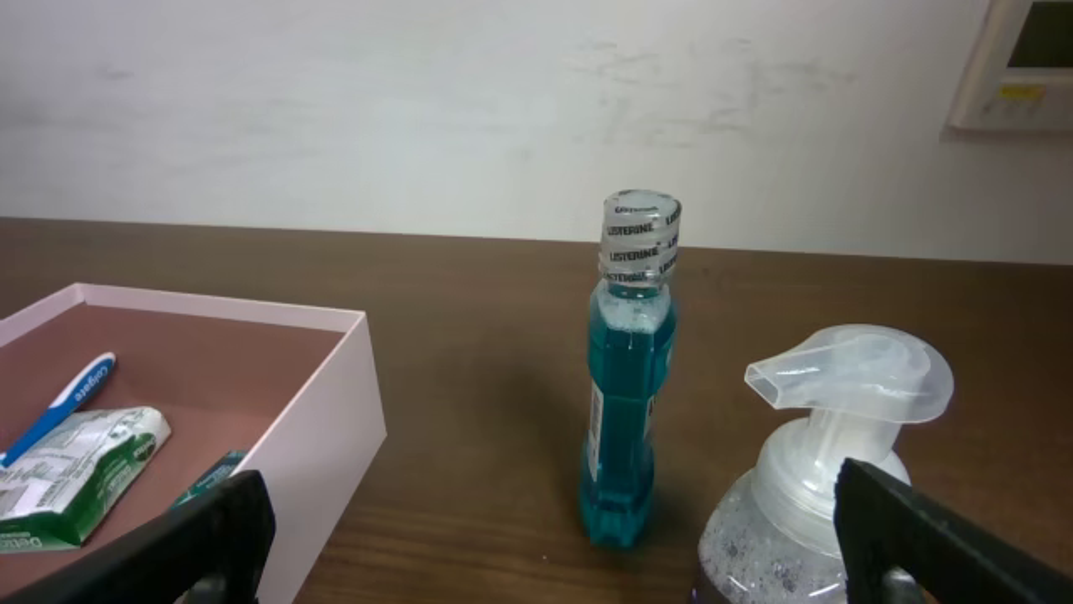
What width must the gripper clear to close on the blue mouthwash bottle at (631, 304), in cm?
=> ~3.2 cm
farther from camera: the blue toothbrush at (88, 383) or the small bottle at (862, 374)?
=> the blue toothbrush
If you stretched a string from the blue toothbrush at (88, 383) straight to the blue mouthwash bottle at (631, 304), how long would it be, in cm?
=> ~34.0 cm
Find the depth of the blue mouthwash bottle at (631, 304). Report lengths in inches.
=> ~8.5 in
